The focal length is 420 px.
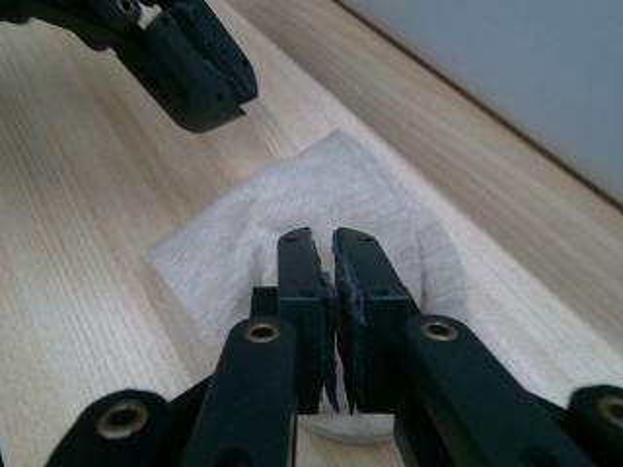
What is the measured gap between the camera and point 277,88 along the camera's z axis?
0.202 metres

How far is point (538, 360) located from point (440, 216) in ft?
0.191

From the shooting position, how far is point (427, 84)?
0.199 m

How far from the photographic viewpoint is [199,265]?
0.131m

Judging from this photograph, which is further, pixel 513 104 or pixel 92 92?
pixel 92 92

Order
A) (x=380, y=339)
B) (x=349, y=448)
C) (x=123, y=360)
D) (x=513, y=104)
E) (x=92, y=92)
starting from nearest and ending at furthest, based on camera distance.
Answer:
1. (x=380, y=339)
2. (x=349, y=448)
3. (x=123, y=360)
4. (x=513, y=104)
5. (x=92, y=92)

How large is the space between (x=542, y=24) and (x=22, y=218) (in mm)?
208

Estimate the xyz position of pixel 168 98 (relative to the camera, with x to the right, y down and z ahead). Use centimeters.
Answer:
(-4.9, -4.7, 14.3)

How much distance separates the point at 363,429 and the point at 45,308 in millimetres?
120

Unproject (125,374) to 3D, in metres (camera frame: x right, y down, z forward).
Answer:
(-0.062, 0.047, 0.137)

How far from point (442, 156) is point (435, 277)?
69 mm

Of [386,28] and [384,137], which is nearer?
[384,137]

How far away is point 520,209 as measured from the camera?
0.165 metres

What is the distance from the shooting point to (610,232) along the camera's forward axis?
15.9 centimetres

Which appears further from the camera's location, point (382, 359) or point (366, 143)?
point (366, 143)

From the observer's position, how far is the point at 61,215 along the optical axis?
170mm

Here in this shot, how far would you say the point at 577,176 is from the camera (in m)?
0.171

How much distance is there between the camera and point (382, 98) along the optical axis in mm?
196

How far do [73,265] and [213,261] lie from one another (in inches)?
2.66

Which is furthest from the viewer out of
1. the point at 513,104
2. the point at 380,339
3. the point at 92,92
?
the point at 92,92

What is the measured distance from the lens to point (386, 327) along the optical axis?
0.067 meters

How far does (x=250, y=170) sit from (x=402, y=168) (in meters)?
0.063

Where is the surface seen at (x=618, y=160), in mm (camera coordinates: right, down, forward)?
(104, -25, 149)
